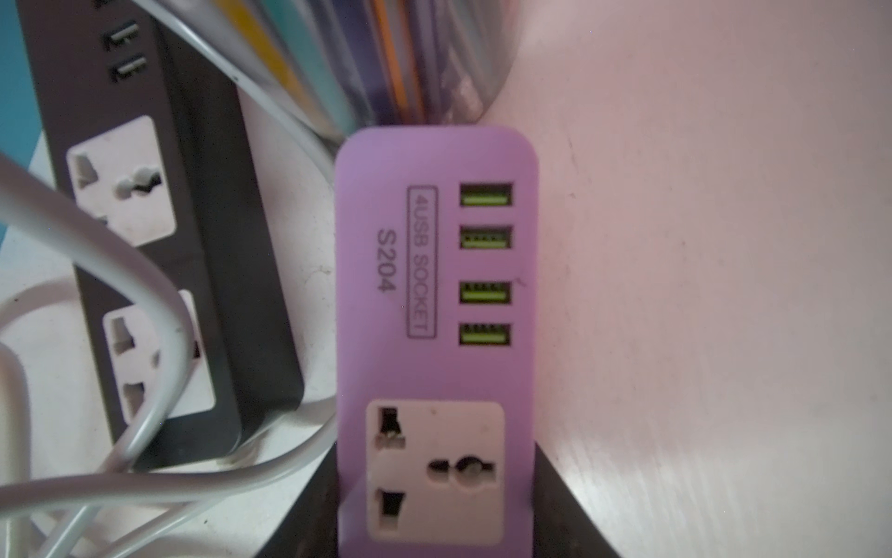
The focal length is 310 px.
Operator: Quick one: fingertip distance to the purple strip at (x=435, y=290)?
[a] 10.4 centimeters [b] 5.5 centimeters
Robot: b
